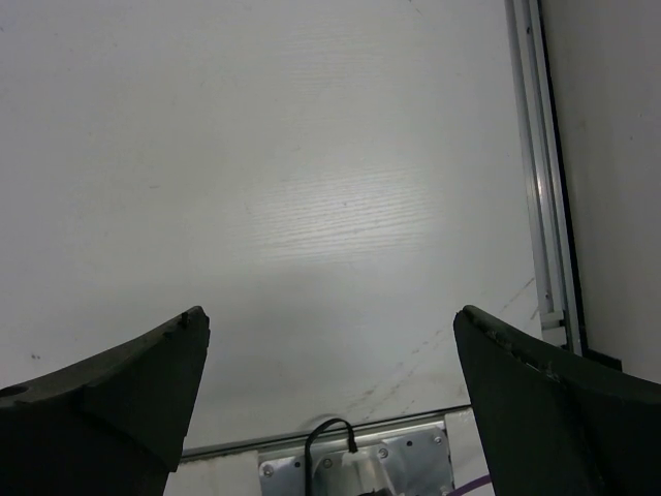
Operator: What's the depth to point (107, 254), in cm? Leave out the unit.
Robot: 40.2
Operator: Checking: how far is point (95, 462) from point (576, 254), in cm? Leave out the unit.
Robot: 53.4
Operator: Camera distance of point (220, 303), in cm? Leave out the unit.
Robot: 41.4
Operator: Point (72, 117) vs point (95, 462): is the first one farther from the camera?
Robot: Yes
